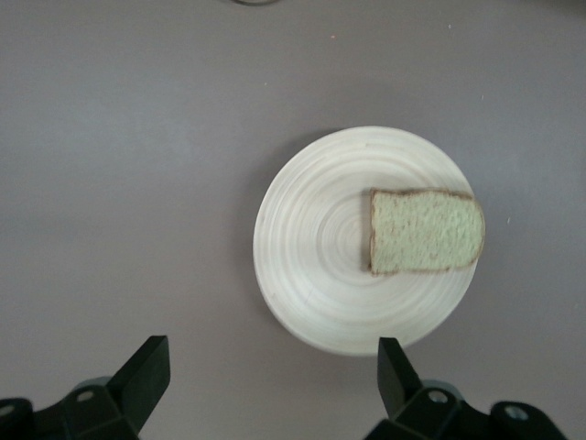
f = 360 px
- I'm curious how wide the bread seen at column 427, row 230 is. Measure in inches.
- About 5.6 inches
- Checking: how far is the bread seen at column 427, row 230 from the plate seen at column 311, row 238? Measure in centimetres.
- About 15.2 centimetres
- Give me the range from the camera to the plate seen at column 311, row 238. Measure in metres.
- About 0.480 metres
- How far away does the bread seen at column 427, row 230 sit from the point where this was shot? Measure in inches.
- About 18.2 inches
